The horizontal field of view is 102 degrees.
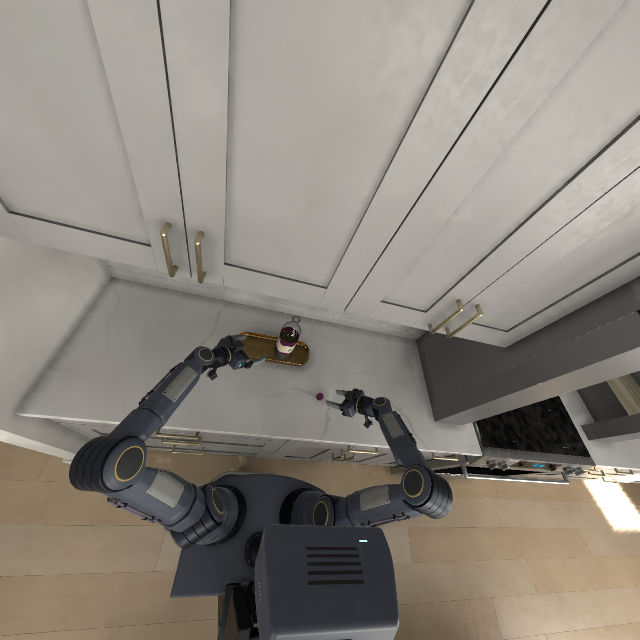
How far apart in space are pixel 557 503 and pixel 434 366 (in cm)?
230.8

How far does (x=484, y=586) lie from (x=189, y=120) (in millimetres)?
2947

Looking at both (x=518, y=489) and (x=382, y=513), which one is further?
(x=518, y=489)

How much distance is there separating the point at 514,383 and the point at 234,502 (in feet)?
3.52

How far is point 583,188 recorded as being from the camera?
0.51 metres

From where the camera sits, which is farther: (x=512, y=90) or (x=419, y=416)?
(x=419, y=416)

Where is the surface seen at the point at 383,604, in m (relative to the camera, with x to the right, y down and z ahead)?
(0.076, 0.340, 0.305)

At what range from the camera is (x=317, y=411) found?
3.803ft

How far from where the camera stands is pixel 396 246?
63.8cm

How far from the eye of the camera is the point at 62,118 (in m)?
0.45

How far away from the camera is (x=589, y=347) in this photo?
2.547 feet

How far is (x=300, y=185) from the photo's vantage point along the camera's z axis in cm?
53.0

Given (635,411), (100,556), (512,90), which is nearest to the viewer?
(512,90)

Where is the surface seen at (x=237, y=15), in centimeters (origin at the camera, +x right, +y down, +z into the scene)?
(-11.2, -41.2, 34.6)

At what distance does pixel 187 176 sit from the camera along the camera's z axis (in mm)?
511

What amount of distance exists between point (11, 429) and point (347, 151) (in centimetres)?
131.6

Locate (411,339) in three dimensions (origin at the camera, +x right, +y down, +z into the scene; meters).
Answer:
(0.572, 0.122, 1.598)

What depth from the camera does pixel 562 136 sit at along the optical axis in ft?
1.48

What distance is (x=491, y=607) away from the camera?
1.75 metres

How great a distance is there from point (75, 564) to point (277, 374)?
56.59 inches

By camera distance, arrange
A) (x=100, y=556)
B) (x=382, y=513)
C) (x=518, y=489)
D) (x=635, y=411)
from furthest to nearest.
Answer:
(x=518, y=489) → (x=635, y=411) → (x=100, y=556) → (x=382, y=513)

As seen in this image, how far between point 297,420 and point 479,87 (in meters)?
1.12

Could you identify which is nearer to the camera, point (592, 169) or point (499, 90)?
point (499, 90)
